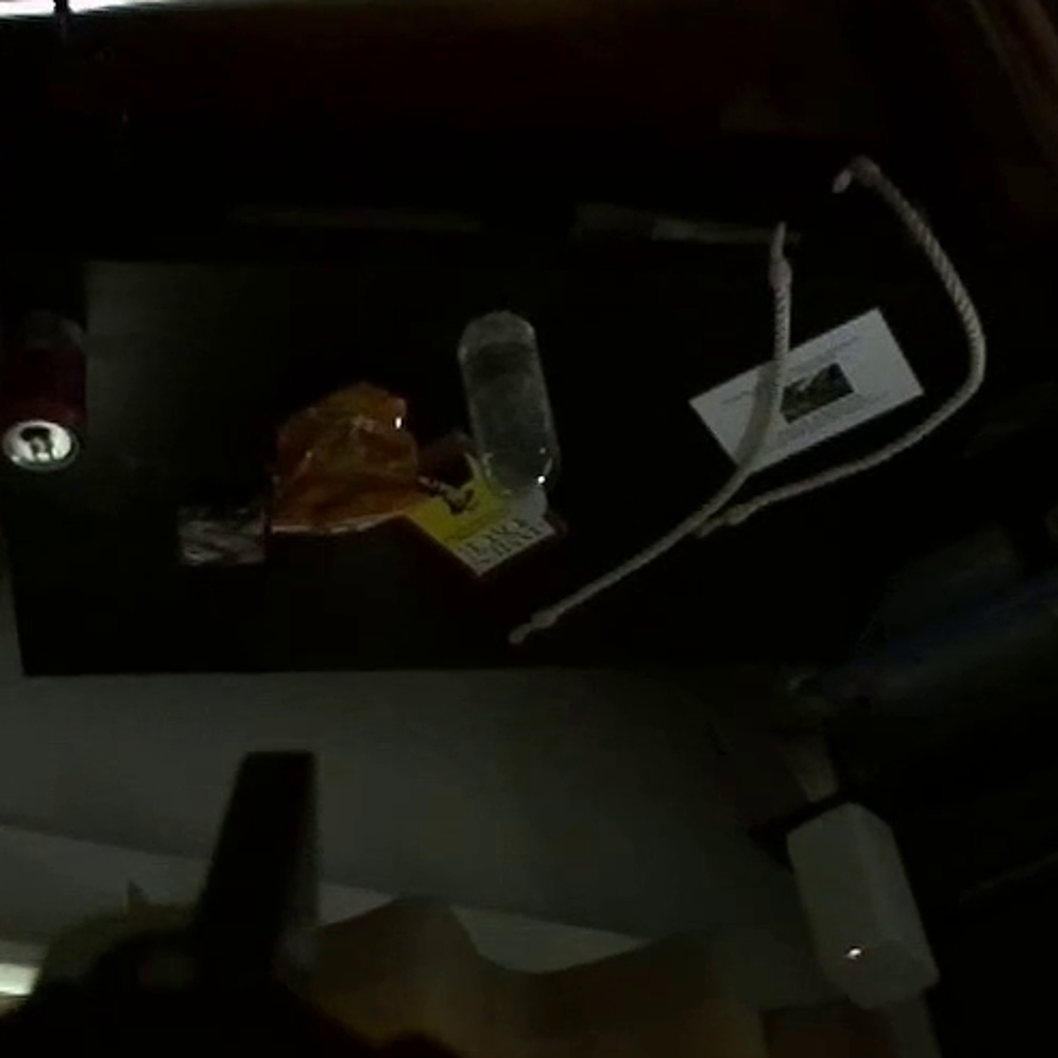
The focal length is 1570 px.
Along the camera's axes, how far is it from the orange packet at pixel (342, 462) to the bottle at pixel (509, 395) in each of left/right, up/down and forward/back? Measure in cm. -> right 13.4cm, up 5.0cm and back 2.8cm
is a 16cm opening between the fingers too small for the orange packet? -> no
